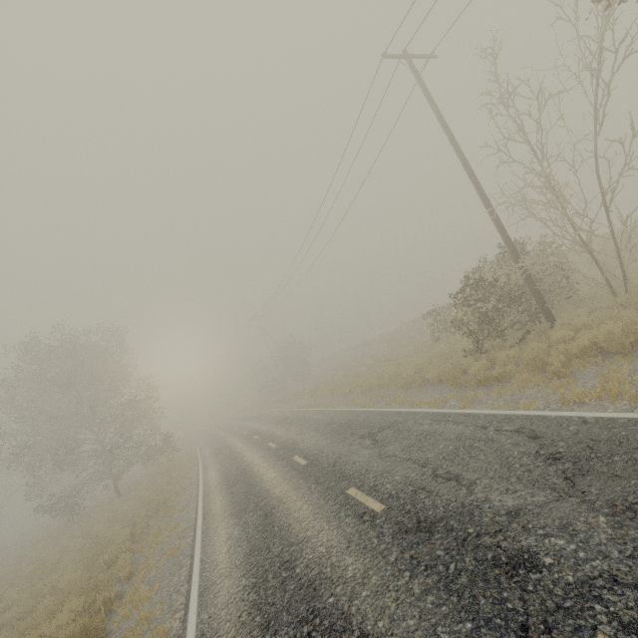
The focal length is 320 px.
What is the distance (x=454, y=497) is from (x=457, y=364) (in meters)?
8.06

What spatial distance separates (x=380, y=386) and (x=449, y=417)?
28.0 ft

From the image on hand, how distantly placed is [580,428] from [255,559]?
21.3ft

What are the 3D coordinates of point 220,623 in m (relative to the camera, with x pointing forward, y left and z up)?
(5.18, 1.60, -4.95)

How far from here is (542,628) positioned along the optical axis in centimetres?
281

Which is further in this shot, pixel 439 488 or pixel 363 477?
pixel 363 477

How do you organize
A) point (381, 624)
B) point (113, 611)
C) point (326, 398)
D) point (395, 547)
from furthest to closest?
1. point (326, 398)
2. point (113, 611)
3. point (395, 547)
4. point (381, 624)

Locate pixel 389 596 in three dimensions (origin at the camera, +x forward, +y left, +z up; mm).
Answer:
(3943, -869, -3432)

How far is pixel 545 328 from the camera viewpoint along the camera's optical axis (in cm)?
1145

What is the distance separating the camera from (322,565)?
5.14 metres

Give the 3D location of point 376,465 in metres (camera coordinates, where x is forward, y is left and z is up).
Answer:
(7.64, -1.37, -3.50)

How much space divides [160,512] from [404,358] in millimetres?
14829

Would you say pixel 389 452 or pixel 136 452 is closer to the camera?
pixel 389 452

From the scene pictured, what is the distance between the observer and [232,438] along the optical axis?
82.7 ft

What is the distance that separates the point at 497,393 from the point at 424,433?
241 centimetres

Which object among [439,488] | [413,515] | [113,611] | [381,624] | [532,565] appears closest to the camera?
[532,565]

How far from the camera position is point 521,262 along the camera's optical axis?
11703 millimetres

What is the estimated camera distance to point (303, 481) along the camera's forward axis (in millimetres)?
8930

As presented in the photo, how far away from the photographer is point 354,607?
4.05m

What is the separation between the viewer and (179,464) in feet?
90.1

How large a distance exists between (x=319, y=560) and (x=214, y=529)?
5273 millimetres

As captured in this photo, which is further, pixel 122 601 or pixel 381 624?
pixel 122 601
